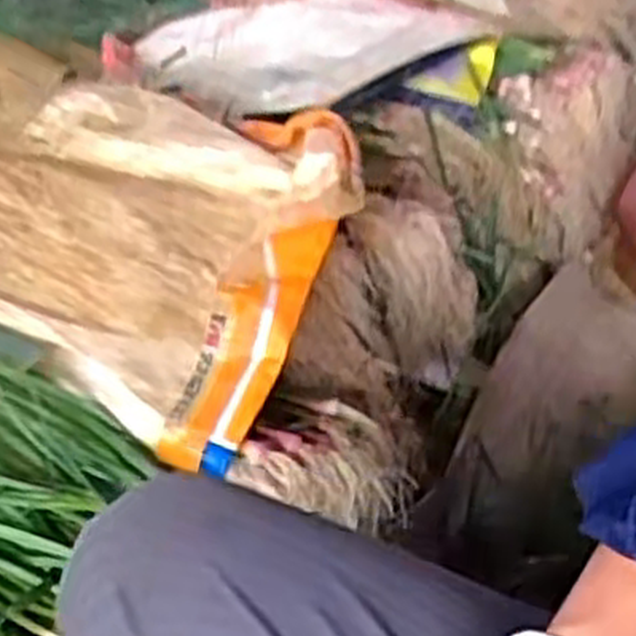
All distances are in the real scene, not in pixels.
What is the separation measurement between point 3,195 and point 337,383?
343mm

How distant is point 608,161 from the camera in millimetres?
1451

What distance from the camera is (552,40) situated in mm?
1362

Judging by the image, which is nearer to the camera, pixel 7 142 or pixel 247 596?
pixel 247 596

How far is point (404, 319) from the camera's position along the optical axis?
3.404ft

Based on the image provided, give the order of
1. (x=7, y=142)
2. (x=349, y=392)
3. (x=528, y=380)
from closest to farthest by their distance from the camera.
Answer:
1. (x=349, y=392)
2. (x=7, y=142)
3. (x=528, y=380)

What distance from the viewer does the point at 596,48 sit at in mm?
1323

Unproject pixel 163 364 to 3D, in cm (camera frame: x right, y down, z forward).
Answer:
(-12.0, 3.6, 82.5)

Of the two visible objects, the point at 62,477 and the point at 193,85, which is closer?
the point at 62,477

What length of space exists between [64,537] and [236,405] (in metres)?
0.153

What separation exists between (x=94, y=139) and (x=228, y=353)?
33.8cm

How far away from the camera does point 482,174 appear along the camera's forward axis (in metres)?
1.268

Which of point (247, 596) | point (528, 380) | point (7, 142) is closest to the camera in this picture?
point (247, 596)

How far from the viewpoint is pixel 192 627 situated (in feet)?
1.390

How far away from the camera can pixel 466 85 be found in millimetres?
1276

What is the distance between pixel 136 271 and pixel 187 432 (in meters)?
0.167

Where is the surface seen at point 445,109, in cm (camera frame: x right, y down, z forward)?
(15.7, -25.5, 126.9)

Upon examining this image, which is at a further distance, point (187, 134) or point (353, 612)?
point (187, 134)

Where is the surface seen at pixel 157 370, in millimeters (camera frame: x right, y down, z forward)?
(-124, 41, 822)

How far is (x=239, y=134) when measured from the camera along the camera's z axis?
1.012 m

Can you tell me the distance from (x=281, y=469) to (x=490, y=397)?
0.467 metres

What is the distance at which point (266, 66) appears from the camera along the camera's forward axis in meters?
1.339

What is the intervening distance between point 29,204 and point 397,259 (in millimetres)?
352
